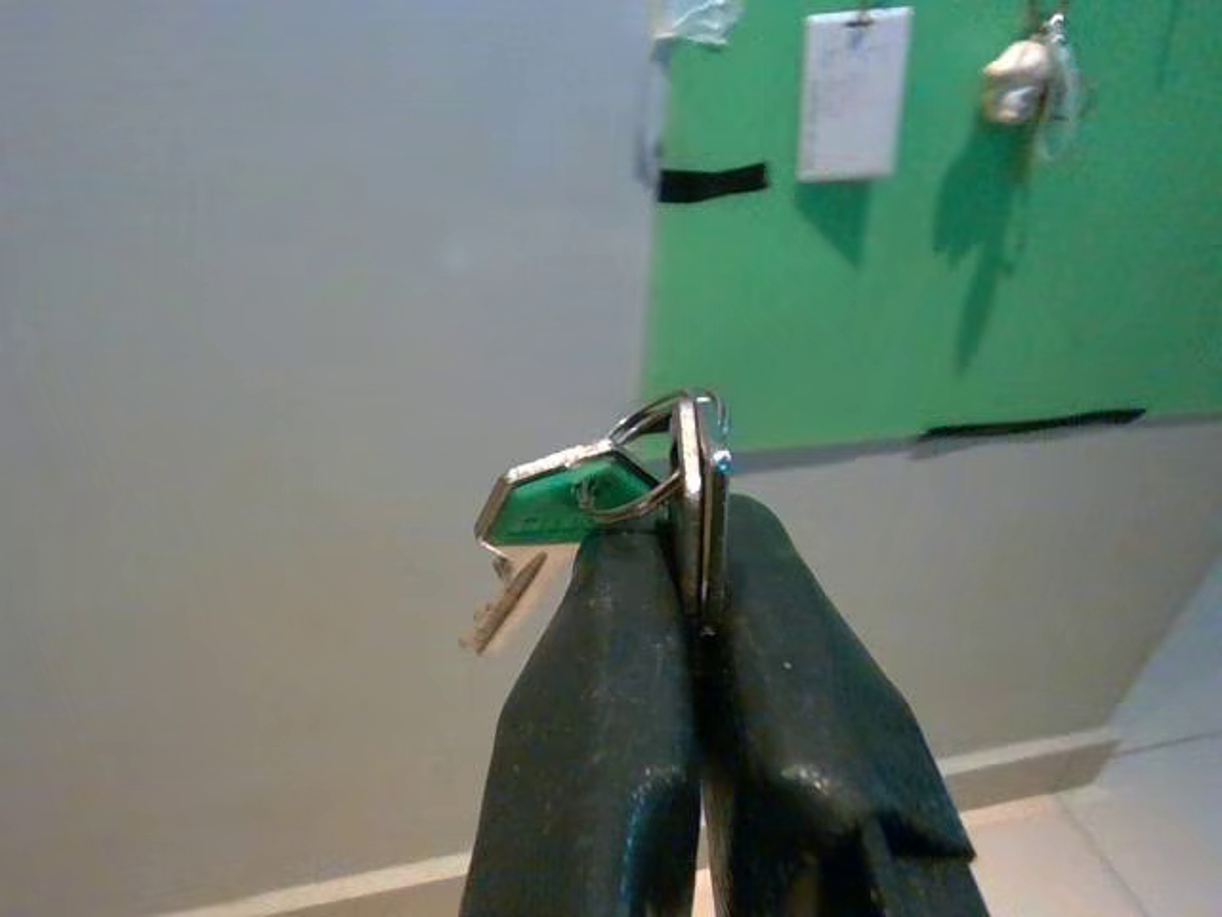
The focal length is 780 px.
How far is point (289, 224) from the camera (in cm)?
35.3
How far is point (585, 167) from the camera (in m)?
0.363
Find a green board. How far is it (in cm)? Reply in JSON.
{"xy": [969, 287], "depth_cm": 44.9}
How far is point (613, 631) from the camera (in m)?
0.067
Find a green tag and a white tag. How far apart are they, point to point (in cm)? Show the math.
Green tag: at (541, 514), depth: about 9.5 cm
White tag: at (854, 58), depth: about 35.4 cm
Difference across the image: about 22.3 cm
Depth difference = 35.4 - 9.5 = 25.9 cm
Straight-line distance = sqrt(difference across the image^2 + depth difference^2) = sqrt(22.3^2 + 25.9^2) = 34.2 cm
